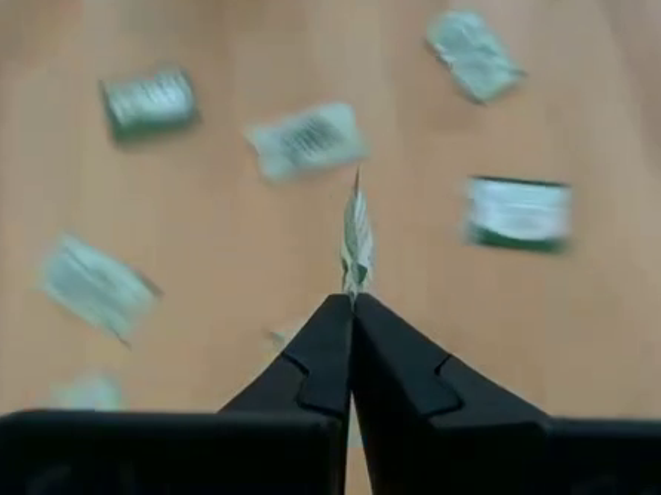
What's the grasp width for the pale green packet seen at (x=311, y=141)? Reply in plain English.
The pale green packet seen at (x=311, y=141) is roughly 0.036 meters across.
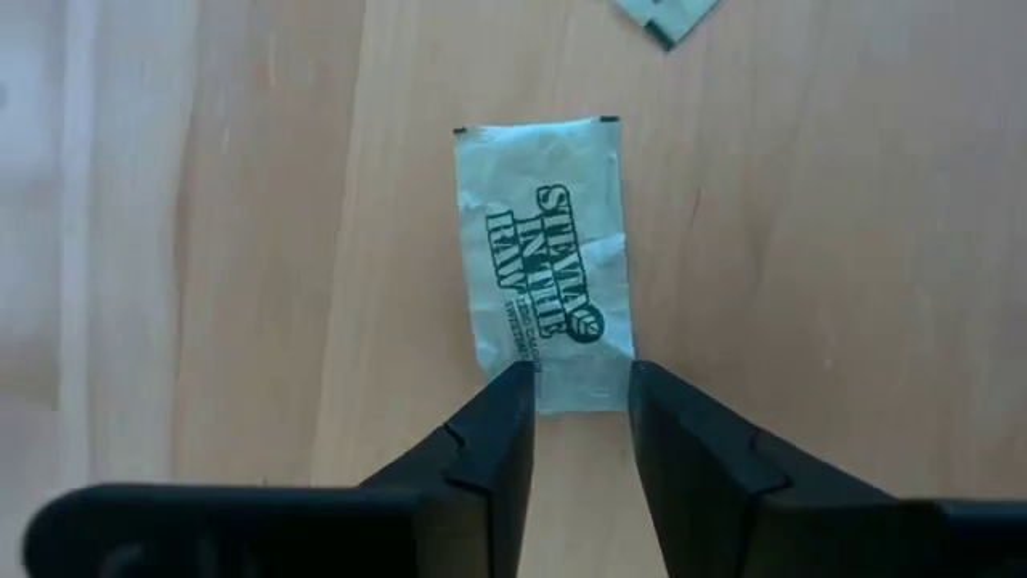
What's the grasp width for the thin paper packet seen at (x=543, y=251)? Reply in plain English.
The thin paper packet seen at (x=543, y=251) is roughly 0.035 meters across.
